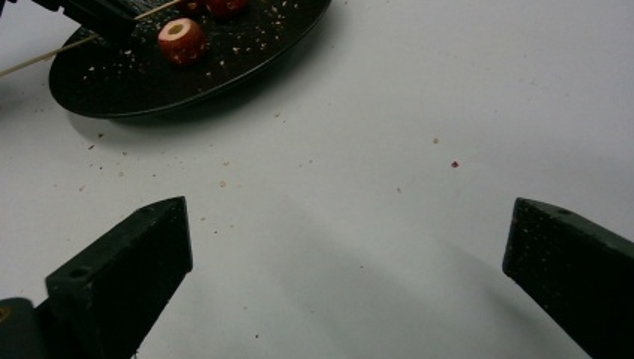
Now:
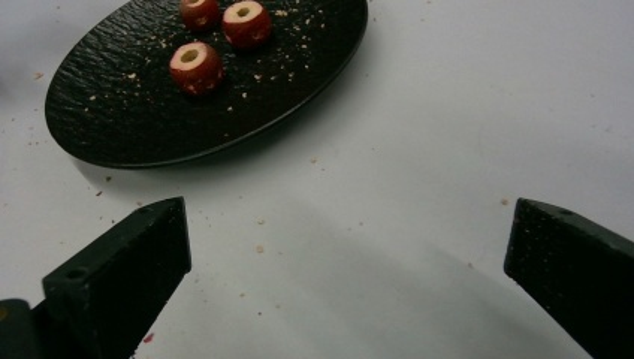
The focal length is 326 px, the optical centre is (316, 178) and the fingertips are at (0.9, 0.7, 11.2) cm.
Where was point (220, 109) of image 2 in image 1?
[200, 75]
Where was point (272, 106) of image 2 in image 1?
[244, 68]
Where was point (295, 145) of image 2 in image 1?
[264, 104]
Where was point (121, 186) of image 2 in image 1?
[109, 138]
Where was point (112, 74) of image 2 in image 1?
[111, 50]
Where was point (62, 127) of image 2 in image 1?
[61, 90]
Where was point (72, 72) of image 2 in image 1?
[75, 48]
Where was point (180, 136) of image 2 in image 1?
[162, 95]
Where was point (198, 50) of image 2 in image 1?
[183, 25]
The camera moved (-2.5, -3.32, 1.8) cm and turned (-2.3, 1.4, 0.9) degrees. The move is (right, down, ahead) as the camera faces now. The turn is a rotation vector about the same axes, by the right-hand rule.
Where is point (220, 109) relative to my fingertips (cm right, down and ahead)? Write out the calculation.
Same point in image 1: (200, 75)
Lens distortion: small
Without the rotation = (200, 75) rotated by (2.3, -1.4, -0.9) degrees = (188, 61)
Parallax in y = 61 - 109 = -48 px
Pixels from centre = 61 - 178 = -117 px
Depth = (focal length * move down - pixels from centre * move ahead) / parallax = (326 * (-3.32) - (-117) * 1.8) / (-48) = (-1082.32 - (-210.6)) / (-48) = -871.72 / (-48) = 18.2 cm
Right of the camera = (x - centre x) * depth / focal length = (220 - 316) * 18.2 / 326 = -5.4 cm
Down from the camera = (y - centre y) * depth / focal length = (109 - 178) * 18.2 / 326 = -3.9 cm
From the fingertips = (right, down, depth) - fingertips = (-5.4, -3.9, 18.2) - (0.9, 0.7, 11.2) = (-6.3, -4.6, 7.0) cm
If I closed now, would that point be between the fingertips? no
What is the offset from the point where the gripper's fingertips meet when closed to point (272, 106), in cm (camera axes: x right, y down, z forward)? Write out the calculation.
Same point in image 1: (244, 68)
Lens distortion: small
Without the rotation = (244, 68) rotated by (2.3, -1.4, -0.9) degrees = (233, 54)
Parallax in y = 54 - 106 = -52 px
Pixels from centre = 54 - 178 = -124 px
Depth = (focal length * move down - pixels from centre * move ahead) / parallax = (326 * (-3.32) - (-124) * 1.8) / (-52) = (-1082.32 - (-223.2)) / (-52) = -859.12 / (-52) = 16.5 cm
Right of the camera = (x - centre x) * depth / focal length = (272 - 316) * 16.5 / 326 = -2.2 cm
Down from the camera = (y - centre y) * depth / focal length = (106 - 178) * 16.5 / 326 = -3.6 cm
From the fingertips = (right, down, depth) - fingertips = (-2.2, -3.6, 16.5) - (0.9, 0.7, 11.2) = (-3.1, -4.3, 5.3) cm
If I closed now, would that point be between the fingertips? no
